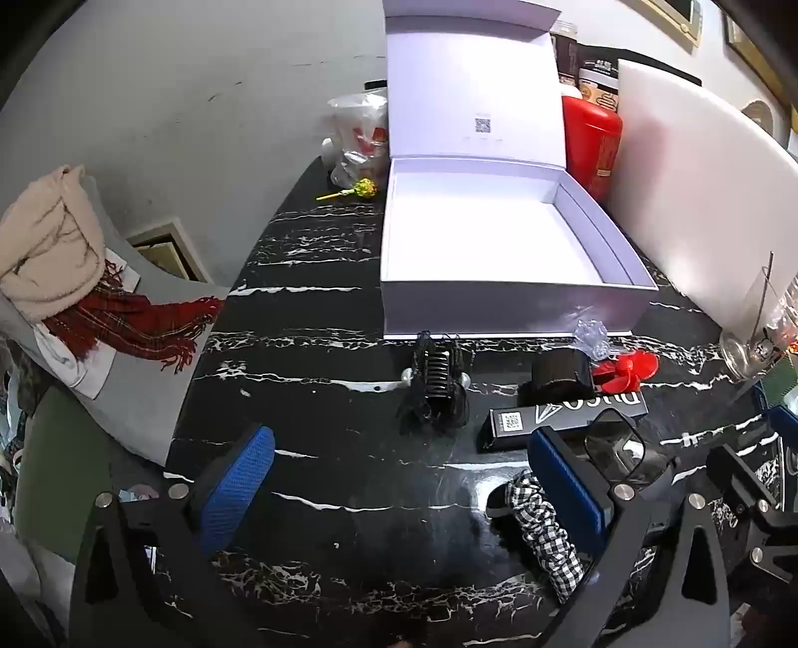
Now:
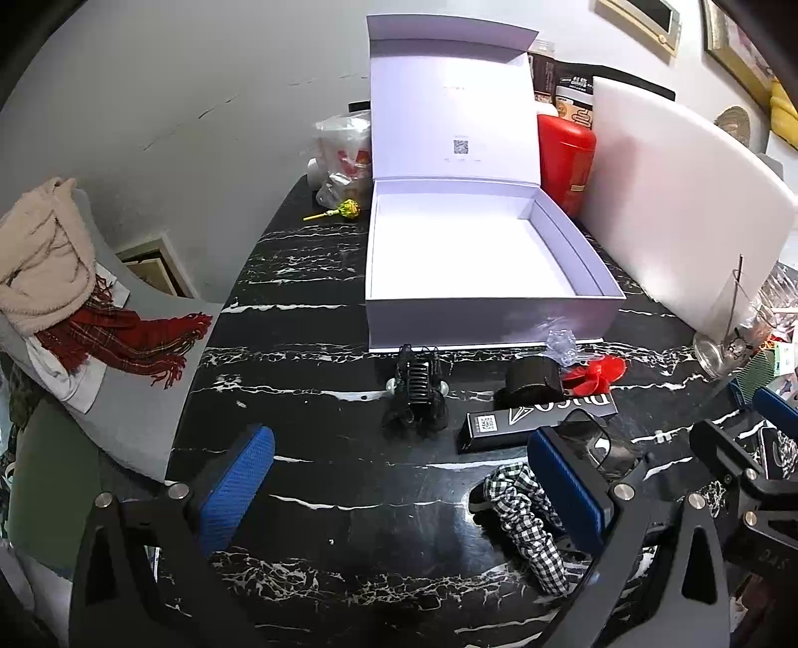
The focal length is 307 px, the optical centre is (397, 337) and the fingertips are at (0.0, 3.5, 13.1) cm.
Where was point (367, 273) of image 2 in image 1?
[382, 252]
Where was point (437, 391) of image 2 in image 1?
[458, 384]
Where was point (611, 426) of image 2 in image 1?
[640, 427]
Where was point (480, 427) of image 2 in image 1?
[504, 426]
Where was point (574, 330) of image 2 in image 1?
[605, 321]
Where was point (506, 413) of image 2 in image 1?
[533, 410]
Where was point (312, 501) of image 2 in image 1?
[317, 501]
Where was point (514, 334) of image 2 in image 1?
[540, 323]
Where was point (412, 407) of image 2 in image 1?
[429, 401]
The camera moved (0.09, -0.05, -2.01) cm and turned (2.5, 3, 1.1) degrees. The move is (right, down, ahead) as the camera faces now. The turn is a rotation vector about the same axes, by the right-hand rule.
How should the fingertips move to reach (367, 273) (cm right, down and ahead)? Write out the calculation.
In image 1: (382, 252)
Lens distortion: small
Corrected for the turn = (382, 252) rotated by (-2.5, -3, -1.1) degrees = (365, 266)
Disparity in y = 266 - 273 = -7 px, too small to triangulate
Depth by eye ≈ 22.6 cm
Right of the camera = (x - centre x) · depth / focal length = (367 - 397) · 22.6 / 307 = -2.2 cm
Down from the camera = (y - centre y) · depth / focal length = (273 - 337) · 22.6 / 307 = -4.7 cm
From the fingertips = (right, down, depth) - fingertips = (-2.2, -4.7, 22.6) - (0.0, 3.5, 13.1) = (-2.2, -8.2, 9.5) cm
Between the fingers? no
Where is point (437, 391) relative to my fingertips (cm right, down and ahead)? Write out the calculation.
In image 1: (458, 384)
Lens distortion: small
Corrected for the turn = (458, 384) rotated by (-2.5, -3, -1.1) degrees = (443, 396)
Disparity in x = 443 - 437 = 6 px, too small to triangulate
Depth by eye ≈ 20.5 cm
Right of the camera = (x - centre x) · depth / focal length = (437 - 397) · 20.5 / 307 = 2.7 cm
Down from the camera = (y - centre y) · depth / focal length = (391 - 337) · 20.5 / 307 = 3.6 cm
From the fingertips = (right, down, depth) - fingertips = (2.7, 3.6, 20.5) - (0.0, 3.5, 13.1) = (2.7, 0.1, 7.4) cm
Between the fingers? no
